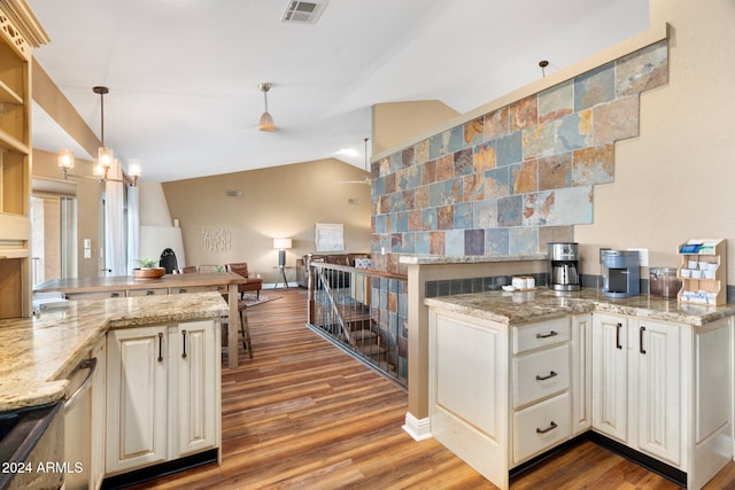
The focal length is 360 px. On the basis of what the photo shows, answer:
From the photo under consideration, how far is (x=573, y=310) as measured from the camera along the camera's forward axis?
1.97m

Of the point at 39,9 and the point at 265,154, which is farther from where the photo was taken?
the point at 265,154

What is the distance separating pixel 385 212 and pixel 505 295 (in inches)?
124

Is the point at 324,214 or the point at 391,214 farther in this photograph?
the point at 324,214

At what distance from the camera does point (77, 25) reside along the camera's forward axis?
2.37 m

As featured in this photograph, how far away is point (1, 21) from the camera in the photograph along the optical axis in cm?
142

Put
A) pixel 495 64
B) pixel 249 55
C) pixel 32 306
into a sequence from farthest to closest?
pixel 495 64
pixel 249 55
pixel 32 306

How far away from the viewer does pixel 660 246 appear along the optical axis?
7.36 feet

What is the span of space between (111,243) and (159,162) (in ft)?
6.92

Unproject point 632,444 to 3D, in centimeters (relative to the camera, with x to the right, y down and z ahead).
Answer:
(141, 106, 191)

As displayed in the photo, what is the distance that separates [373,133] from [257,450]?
15.3 feet

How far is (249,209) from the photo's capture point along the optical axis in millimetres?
9758

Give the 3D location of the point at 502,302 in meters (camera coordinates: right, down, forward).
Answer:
(0.78, 0.33, 2.07)

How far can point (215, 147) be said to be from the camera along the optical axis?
242 inches

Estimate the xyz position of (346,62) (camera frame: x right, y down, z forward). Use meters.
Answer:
(-0.22, -1.87, 3.67)

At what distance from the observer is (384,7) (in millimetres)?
2883

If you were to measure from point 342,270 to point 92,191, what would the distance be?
355 centimetres

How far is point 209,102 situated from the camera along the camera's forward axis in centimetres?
404

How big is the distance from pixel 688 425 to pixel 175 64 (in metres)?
4.20

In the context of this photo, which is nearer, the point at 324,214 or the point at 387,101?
the point at 387,101

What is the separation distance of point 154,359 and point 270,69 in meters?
2.81

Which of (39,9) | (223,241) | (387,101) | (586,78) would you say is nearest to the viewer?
(39,9)

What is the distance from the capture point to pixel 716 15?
2035 millimetres
